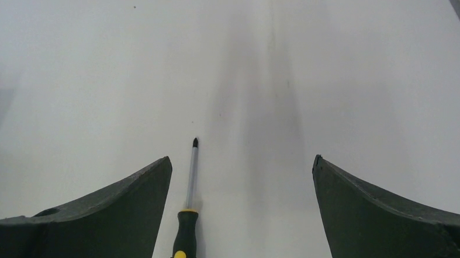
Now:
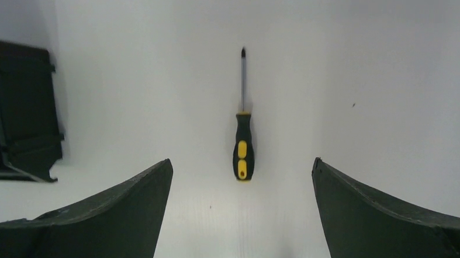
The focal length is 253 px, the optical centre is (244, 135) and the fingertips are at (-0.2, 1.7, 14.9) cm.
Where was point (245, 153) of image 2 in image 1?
out of view
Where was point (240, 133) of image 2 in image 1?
[180, 239]
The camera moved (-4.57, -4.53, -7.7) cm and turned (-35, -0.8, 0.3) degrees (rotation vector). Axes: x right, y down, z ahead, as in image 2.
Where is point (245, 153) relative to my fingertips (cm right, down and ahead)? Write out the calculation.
In image 1: out of view, so can't triangulate
Estimated depth ≈ 29.2 cm
Right of the camera = (x − centre x) × depth ÷ focal length = (245 − 244) × 29.2 ÷ 253 = 0.1 cm
Down from the camera = (y − centre y) × depth ÷ focal length = (153 − 135) × 29.2 ÷ 253 = 2.1 cm
Offset = (right, down, depth) − fingertips = (0.1, 2.1, 29.2) − (-0.2, 1.7, 14.9) = (0.3, 0.4, 14.3) cm
Would the fingertips close on that exact spot? no
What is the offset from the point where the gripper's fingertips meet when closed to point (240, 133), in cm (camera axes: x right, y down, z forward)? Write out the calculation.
In image 1: (180, 239)
Lens distortion: small
With the camera's turn undone = (180, 239) rotated by (35, 0.8, -0.3) degrees = (187, 78)
Disparity in y = 78 − 133 = -55 px
Pixels from centre = 78 − 135 = -57 px
Depth = (focal length × move down − pixels from centre × move ahead) ÷ disparity = (253 × (-4.53) − (-57) × (-7.7)) ÷ (-55) = (-1146.09 − 438.9) ÷ (-55) = -1584.99 ÷ (-55) = 28.8 cm
Right of the camera = (x − centre x) × depth ÷ focal length = (240 − 244) × 28.8 ÷ 253 = -0.5 cm
Down from the camera = (y − centre y) × depth ÷ focal length = (133 − 135) × 28.8 ÷ 253 = -0.2 cm
Offset = (right, down, depth) − fingertips = (-0.5, -0.2, 28.8) − (-0.2, 1.7, 14.9) = (-0.3, -1.9, 13.9) cm
Would the fingertips close on that exact spot? no
